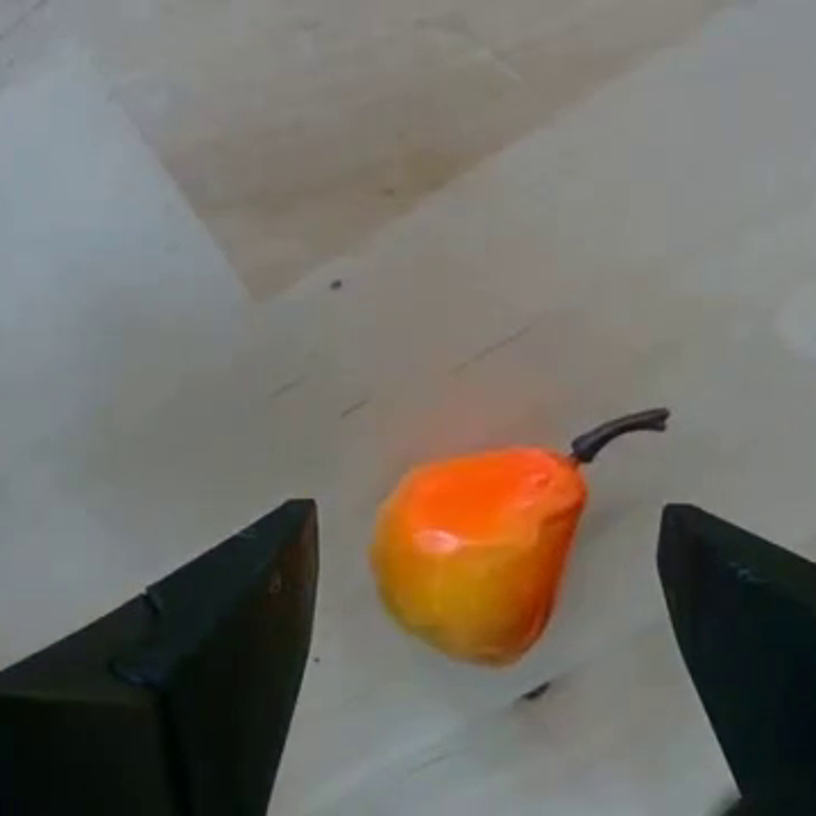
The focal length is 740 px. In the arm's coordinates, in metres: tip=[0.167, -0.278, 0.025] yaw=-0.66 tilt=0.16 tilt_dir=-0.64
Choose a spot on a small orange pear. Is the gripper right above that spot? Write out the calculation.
Small orange pear: pixel (479, 551)
Spot straight below the gripper: (484, 540)
Offset right in the picture ≈ -0.002 m
Offset up in the picture ≈ 0.003 m
Picture right, in the arm's axes = (cos(yaw), sin(yaw)) = (cos(-0.66), sin(-0.66)) = (0.790, -0.613)
Picture up, in the arm's axes = (-sin(yaw), cos(yaw)) = (0.613, 0.790)
Move = offset right × picture right + offset up × picture up = -0.002 × (0.790, -0.613) + 0.003 × (0.613, 0.790) = (0.000, 0.004) m
Goal = tip + move = (0.167, -0.278) + (0.000, 0.004) = (0.167, -0.274) m
Length of the move = √(0.000² + 0.004²) = 0.004 m
Lined up (within 0.02 m)? 0.004 < 0.02, so yes
